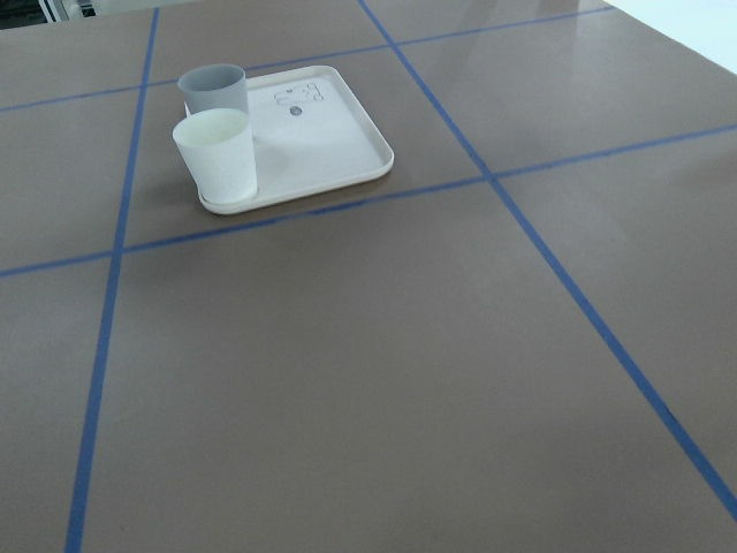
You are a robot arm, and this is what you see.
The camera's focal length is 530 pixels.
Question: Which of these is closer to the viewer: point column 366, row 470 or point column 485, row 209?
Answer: Point column 366, row 470.

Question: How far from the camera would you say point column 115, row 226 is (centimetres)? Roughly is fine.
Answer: 57 cm.

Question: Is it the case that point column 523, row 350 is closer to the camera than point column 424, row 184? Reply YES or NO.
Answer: YES.

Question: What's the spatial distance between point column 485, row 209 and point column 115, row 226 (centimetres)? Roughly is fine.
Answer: 39 cm.

